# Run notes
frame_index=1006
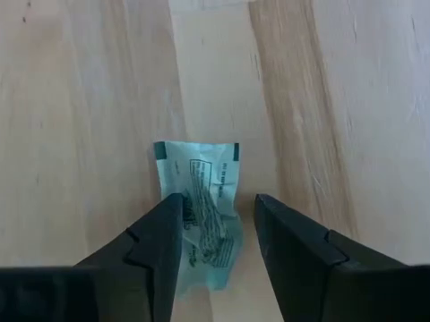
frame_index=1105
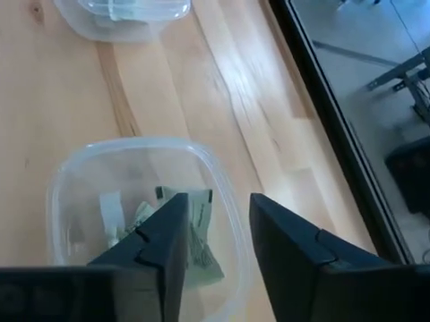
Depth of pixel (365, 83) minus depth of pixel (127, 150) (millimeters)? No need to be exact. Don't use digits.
two thousand five hundred ninety-four millimetres
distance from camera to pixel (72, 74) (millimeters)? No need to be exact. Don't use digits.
one hundred eighty-three millimetres
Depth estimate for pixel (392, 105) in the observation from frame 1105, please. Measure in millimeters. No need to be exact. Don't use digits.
two thousand eight hundred seventy-four millimetres
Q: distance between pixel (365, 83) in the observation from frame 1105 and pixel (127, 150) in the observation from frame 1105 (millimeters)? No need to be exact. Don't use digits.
three thousand thirty-three millimetres
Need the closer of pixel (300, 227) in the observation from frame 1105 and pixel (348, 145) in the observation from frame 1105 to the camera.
pixel (300, 227) in the observation from frame 1105
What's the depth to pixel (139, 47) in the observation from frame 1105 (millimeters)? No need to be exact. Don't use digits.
two hundred twenty-five millimetres
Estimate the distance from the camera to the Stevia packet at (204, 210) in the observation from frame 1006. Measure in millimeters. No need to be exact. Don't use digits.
one hundred one millimetres
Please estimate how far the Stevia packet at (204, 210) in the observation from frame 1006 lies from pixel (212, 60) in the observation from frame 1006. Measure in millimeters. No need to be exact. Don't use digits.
fifty-four millimetres
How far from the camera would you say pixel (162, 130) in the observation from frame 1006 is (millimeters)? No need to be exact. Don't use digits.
one hundred five millimetres
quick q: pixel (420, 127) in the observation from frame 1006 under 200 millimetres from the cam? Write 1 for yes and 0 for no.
1
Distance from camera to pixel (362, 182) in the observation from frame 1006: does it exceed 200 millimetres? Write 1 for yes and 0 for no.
0
